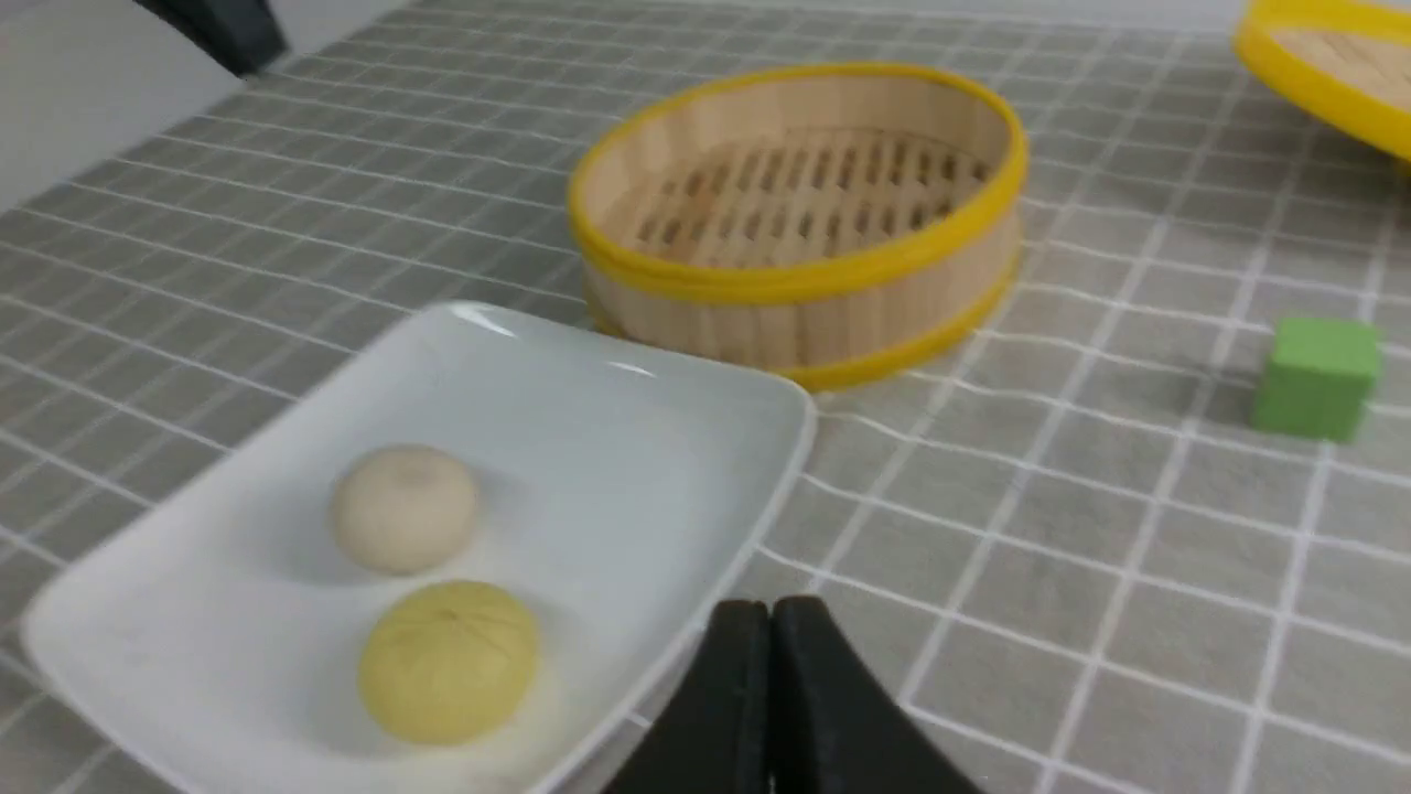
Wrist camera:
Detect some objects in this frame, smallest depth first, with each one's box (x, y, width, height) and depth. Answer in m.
- green block: [1252, 318, 129, 124], 0.361 m
- beige round potato: [330, 444, 148, 131], 0.367 m
- white tray: [23, 303, 792, 491], 0.382 m
- round bamboo basket: [569, 63, 458, 326], 0.511 m

